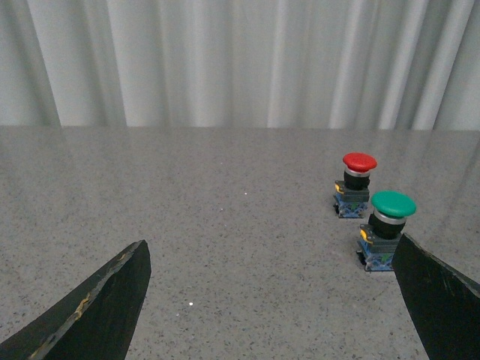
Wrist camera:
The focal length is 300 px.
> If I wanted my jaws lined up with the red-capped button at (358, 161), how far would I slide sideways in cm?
13 right
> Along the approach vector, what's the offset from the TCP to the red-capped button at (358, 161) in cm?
23
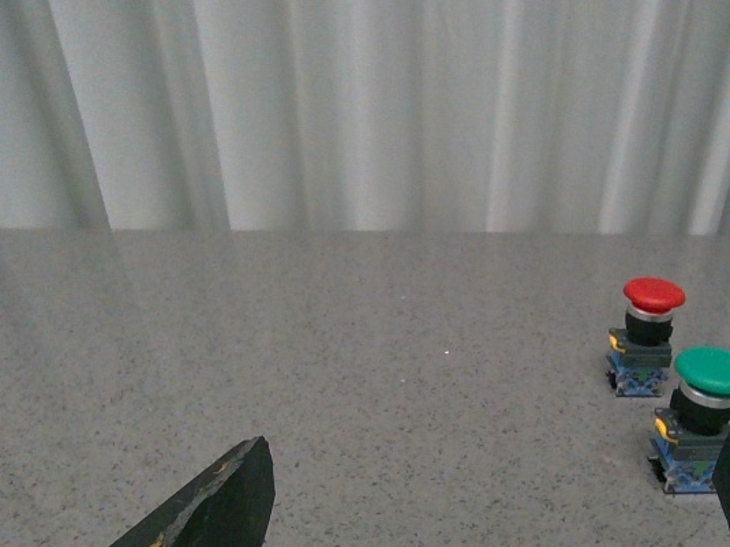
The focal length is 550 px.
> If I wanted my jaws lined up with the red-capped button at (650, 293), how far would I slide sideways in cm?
13 right
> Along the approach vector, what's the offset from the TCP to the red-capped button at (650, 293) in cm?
23
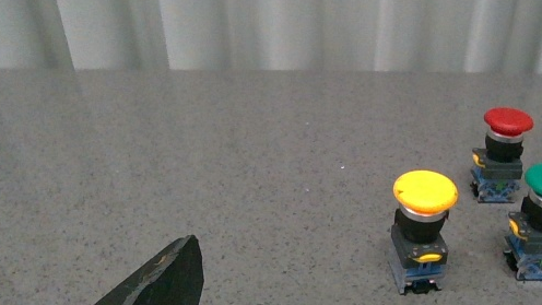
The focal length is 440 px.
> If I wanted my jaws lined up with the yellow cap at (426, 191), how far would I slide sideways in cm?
5 right
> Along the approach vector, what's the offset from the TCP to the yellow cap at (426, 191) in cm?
14
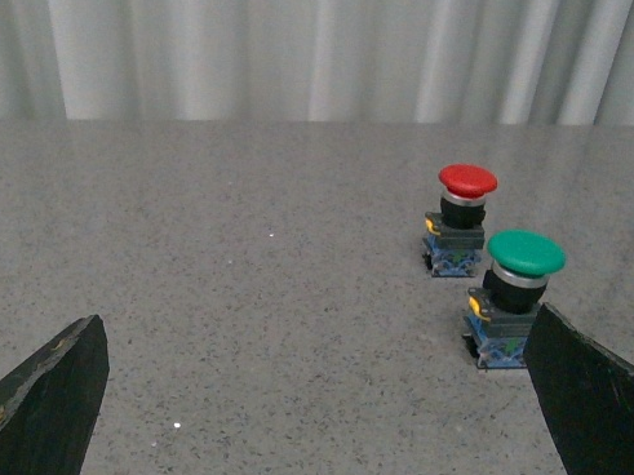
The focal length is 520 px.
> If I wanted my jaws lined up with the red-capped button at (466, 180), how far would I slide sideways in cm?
13 right
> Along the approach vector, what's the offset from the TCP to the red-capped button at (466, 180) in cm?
23
